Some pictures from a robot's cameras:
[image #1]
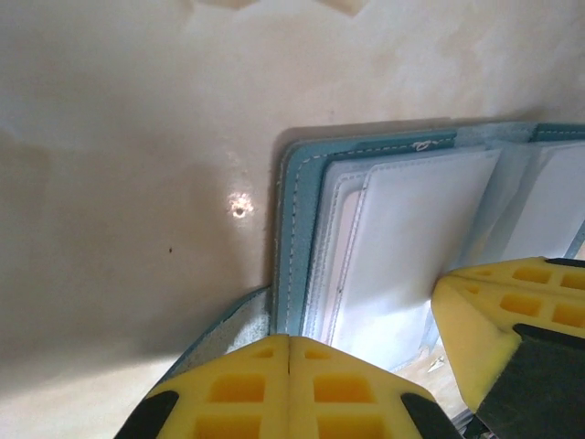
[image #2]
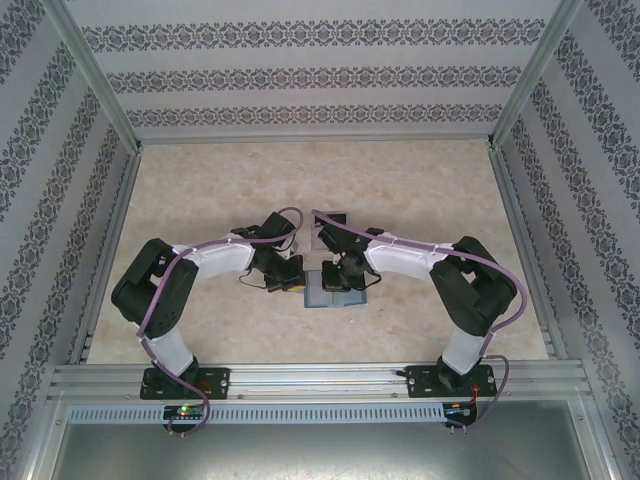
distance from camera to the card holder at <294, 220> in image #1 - 8.9 cm
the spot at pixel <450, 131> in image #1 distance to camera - 10.5 cm
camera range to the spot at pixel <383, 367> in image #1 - 15.0 cm
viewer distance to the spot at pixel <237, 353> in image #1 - 8.0 cm
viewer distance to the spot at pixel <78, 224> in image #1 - 6.6 cm
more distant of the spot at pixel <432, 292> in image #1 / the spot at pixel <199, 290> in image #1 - the spot at pixel <432, 292> in image #1
